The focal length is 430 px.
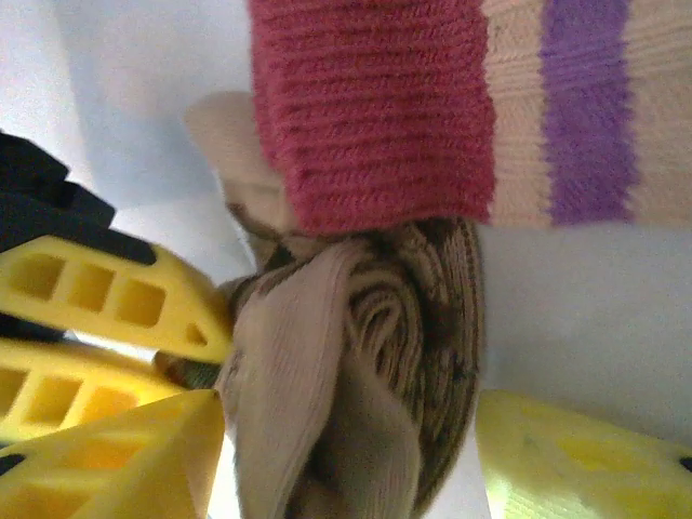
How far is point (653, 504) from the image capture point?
59mm

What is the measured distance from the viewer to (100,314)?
100 millimetres

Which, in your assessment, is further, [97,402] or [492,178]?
[97,402]

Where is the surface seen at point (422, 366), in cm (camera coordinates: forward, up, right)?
(9.3, -2.3, 1.7)

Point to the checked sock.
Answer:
[364, 361]

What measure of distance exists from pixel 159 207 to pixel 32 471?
0.157 meters

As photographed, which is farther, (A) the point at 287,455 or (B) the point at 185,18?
(B) the point at 185,18

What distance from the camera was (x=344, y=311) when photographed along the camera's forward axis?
77 mm

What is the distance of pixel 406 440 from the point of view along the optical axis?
0.078 metres

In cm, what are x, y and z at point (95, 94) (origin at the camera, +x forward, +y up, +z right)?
(21.6, 8.5, -12.7)

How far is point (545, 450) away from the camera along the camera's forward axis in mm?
65

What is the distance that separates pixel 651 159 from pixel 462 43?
33 mm

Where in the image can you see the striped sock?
(373, 109)

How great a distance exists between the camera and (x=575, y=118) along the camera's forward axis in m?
0.059

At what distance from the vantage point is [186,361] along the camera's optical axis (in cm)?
11.1

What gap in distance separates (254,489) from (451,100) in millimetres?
75

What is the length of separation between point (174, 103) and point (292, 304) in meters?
0.118

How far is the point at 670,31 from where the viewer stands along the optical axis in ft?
0.161

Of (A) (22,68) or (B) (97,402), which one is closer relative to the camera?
(B) (97,402)
